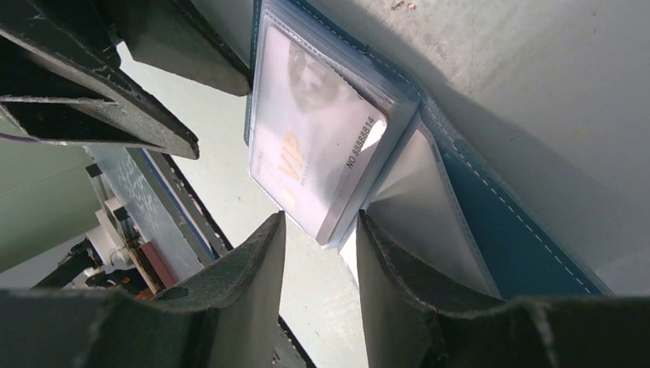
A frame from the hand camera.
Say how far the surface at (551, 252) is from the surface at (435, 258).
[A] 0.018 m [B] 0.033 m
B
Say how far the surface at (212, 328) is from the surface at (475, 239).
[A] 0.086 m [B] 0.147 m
A
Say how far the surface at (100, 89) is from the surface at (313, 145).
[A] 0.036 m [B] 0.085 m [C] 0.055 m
B
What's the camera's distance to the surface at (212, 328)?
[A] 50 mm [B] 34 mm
A
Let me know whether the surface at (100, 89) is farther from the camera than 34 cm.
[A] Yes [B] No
B
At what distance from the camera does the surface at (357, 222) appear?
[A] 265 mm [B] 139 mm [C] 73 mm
B
